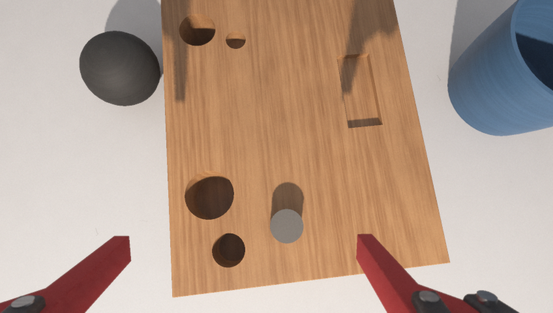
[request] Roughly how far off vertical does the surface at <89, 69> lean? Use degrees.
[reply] 54°
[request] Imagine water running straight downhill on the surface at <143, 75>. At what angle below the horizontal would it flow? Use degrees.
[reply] 64°
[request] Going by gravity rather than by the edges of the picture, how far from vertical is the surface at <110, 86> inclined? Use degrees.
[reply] 39°
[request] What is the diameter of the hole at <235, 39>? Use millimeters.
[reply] 14mm
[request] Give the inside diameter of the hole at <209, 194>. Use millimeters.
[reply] 31mm
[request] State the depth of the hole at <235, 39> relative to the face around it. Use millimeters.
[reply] 11mm
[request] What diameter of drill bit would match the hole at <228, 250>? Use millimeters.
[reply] 20mm
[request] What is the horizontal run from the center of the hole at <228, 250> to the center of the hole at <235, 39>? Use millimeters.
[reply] 144mm
